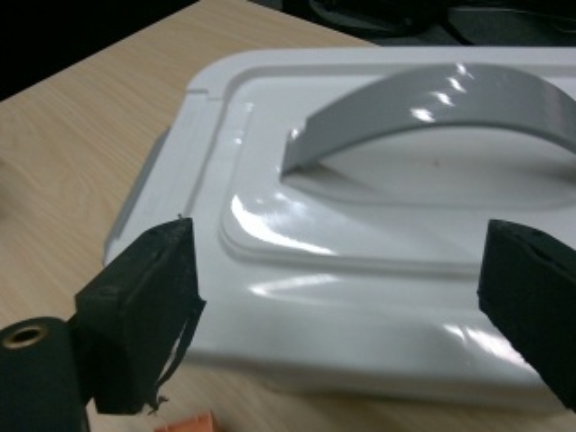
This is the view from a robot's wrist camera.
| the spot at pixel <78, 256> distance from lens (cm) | 31.2 |
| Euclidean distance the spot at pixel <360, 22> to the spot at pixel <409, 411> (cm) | 174.9 |
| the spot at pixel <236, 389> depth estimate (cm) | 23.8 |
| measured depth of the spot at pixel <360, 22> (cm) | 167.0 |
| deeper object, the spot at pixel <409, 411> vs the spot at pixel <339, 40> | spot at pixel <339, 40> |
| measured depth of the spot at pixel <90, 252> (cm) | 31.2 |
